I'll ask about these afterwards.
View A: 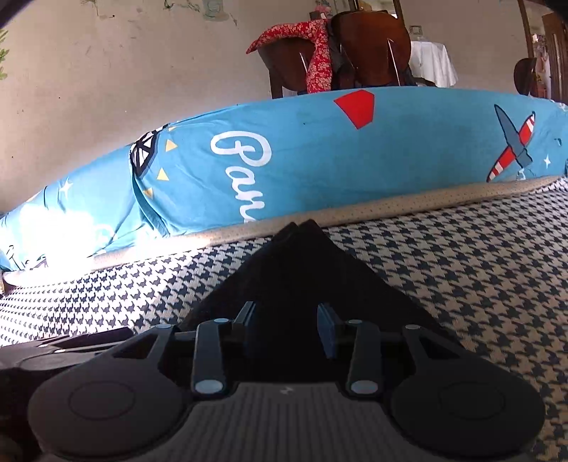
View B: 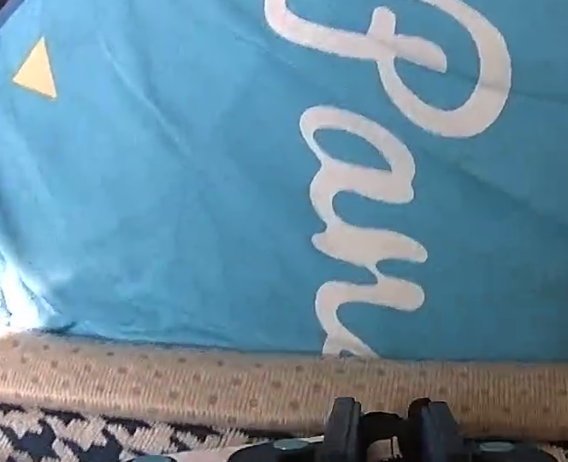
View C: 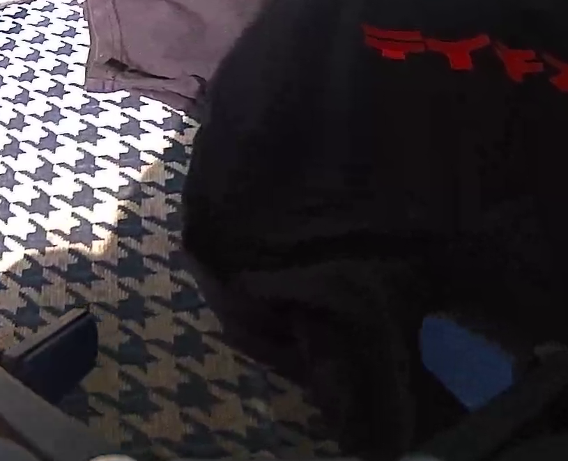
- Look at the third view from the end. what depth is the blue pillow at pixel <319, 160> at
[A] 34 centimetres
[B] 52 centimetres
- [A]
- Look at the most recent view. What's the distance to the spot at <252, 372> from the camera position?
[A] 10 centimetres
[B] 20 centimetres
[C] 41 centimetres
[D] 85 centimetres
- [B]
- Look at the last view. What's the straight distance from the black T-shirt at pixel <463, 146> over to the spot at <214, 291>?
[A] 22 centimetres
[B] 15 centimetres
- [B]
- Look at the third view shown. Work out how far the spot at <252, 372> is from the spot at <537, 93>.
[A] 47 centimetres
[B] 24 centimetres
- [B]
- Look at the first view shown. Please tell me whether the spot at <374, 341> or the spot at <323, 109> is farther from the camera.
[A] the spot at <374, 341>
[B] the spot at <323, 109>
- [B]
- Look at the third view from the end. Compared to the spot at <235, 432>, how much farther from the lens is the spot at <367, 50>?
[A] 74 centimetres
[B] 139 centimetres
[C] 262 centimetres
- [A]
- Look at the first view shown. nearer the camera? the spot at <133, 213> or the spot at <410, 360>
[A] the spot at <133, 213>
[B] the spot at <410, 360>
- [B]
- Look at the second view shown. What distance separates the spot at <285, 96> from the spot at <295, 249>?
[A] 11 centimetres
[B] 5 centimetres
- [B]
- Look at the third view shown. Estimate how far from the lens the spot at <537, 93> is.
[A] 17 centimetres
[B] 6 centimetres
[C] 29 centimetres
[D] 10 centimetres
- [C]
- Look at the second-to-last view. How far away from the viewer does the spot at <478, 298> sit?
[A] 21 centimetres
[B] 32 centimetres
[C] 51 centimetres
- [A]
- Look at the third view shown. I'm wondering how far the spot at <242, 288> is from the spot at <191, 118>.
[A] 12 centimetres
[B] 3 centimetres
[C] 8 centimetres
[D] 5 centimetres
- [A]
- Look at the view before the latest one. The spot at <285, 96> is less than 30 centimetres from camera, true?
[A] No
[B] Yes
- [B]
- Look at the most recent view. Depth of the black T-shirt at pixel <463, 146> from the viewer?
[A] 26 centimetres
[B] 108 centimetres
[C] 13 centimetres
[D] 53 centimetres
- [A]
